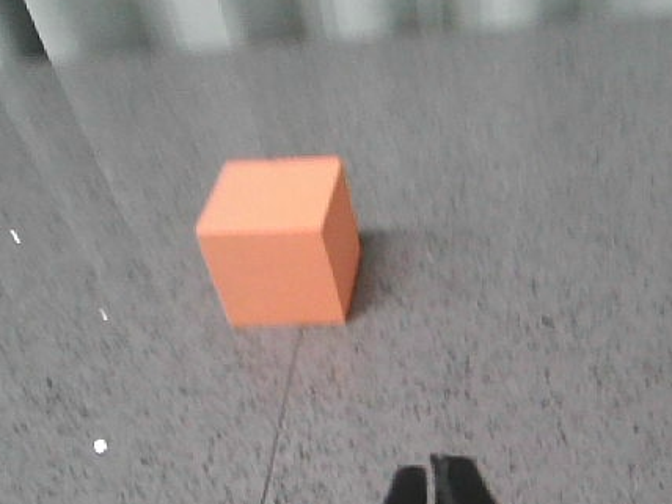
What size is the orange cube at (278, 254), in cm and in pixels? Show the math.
Physical span: about 8.5 cm
Opposite edges: (274, 160), (281, 324)
Span in pixels = sqrt((281 - 274)^2 + (324 - 160)^2) = 164 px
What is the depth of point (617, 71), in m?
0.565
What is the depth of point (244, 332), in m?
0.397
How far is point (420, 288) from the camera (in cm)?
41.0
